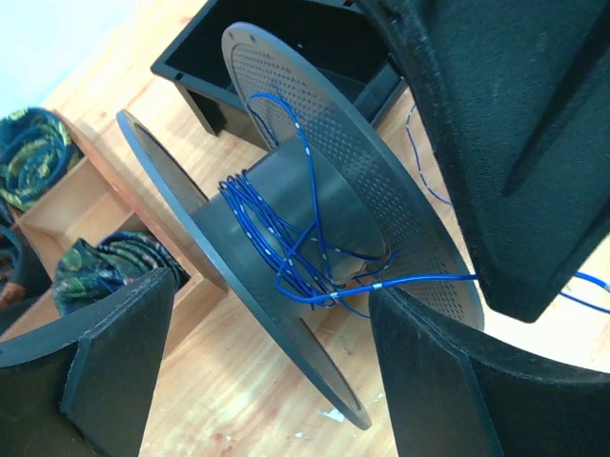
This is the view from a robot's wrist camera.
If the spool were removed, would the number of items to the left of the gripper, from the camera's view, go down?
no
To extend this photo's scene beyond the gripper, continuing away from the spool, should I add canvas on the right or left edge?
left
